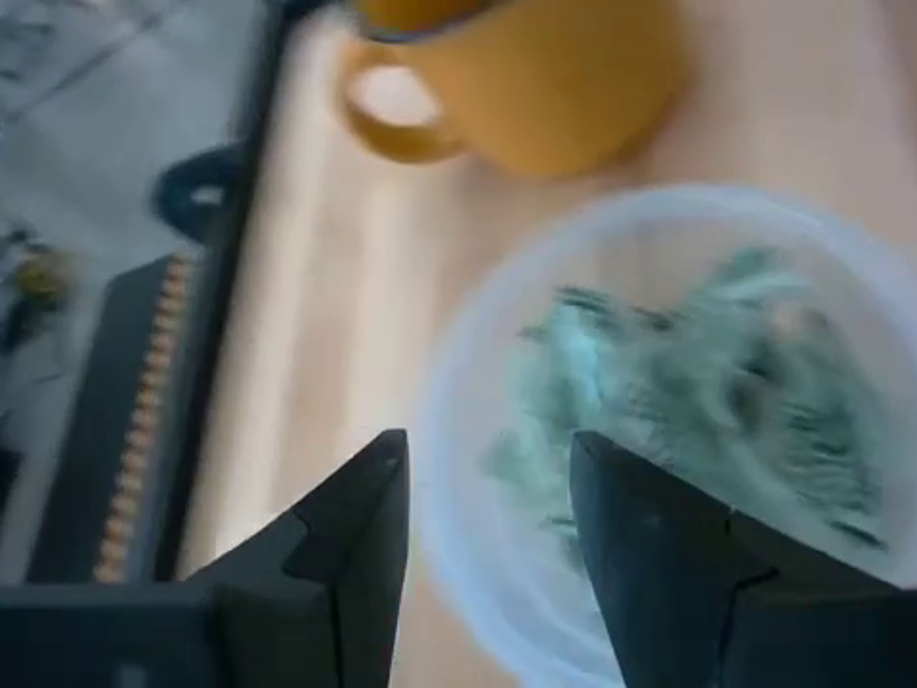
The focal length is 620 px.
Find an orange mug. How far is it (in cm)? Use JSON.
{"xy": [551, 75], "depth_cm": 20.4}
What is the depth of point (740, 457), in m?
0.112
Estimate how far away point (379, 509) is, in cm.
7.5
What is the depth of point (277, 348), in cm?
32.2
